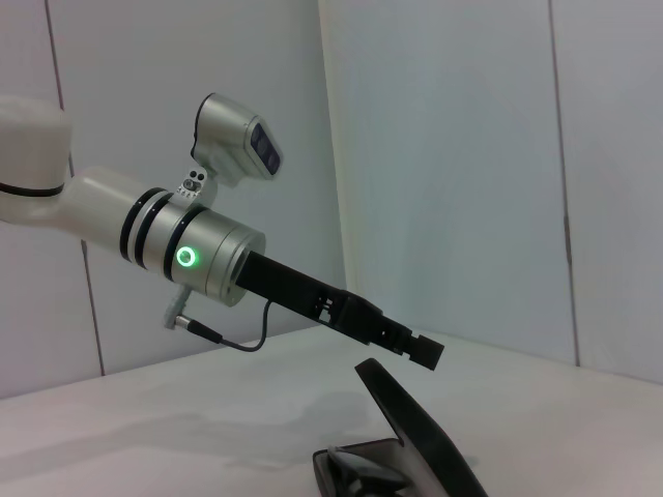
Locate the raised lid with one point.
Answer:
[414, 425]

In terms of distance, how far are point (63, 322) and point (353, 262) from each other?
42.7 cm

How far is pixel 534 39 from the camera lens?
61.8 centimetres

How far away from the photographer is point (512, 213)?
685 mm

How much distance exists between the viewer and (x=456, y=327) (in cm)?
80.4

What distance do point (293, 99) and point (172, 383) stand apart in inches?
17.13

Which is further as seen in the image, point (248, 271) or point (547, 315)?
point (547, 315)

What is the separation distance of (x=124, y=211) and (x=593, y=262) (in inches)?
17.09

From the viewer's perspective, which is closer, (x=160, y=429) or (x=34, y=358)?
(x=160, y=429)

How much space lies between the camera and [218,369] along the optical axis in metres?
0.780

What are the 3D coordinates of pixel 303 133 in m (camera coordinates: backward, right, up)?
(-0.930, -0.053, 0.174)

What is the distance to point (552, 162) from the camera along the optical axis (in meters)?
0.624

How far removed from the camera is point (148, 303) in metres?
0.825

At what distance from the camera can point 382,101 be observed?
2.787ft

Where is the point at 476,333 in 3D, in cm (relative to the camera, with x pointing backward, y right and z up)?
(-77.3, 16.9, -10.3)

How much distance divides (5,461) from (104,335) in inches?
10.22

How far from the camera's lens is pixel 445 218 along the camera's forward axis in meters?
0.783
